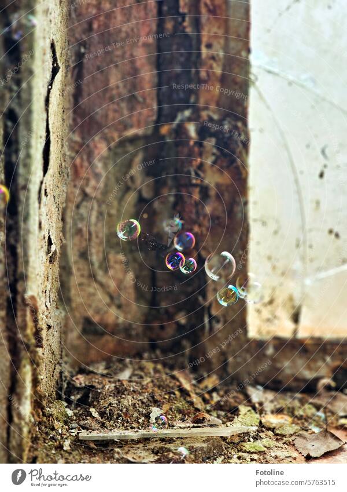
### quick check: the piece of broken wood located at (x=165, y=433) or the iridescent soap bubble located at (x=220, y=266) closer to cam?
The piece of broken wood sits closer.

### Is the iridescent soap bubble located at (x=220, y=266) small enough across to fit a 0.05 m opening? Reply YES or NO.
YES

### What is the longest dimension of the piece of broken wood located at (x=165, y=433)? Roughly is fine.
I'd say 0.13 m.

